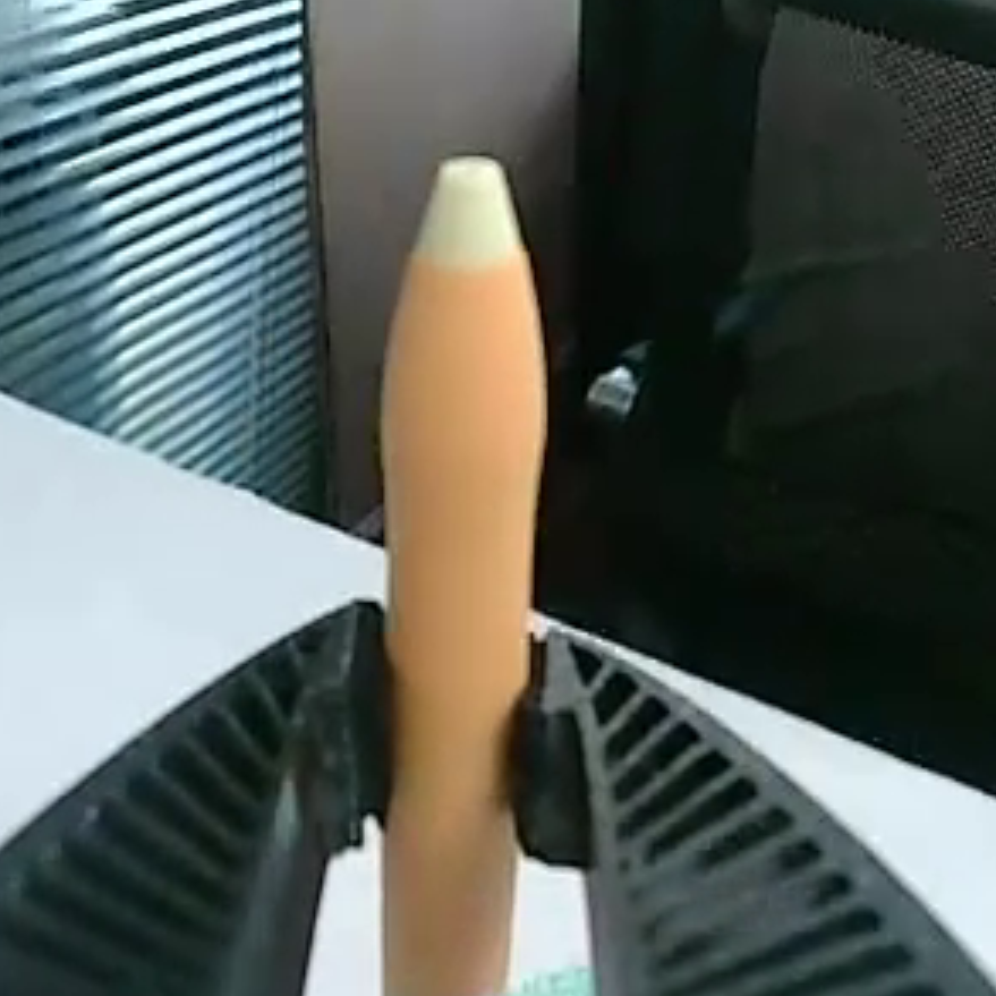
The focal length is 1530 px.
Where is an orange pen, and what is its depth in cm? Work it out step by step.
Location: (460, 382)
Edge pixels: (389, 693), (525, 693)
Size in the image = 525 − 389 = 136 px
Physical size ≈ 1.2 cm
Distance from the camera = focal length × physical size / size in the image = 1530 × 1.2 / 136 = 13.5 cm
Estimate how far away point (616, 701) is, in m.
0.125
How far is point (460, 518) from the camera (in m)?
0.127
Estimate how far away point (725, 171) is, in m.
0.785
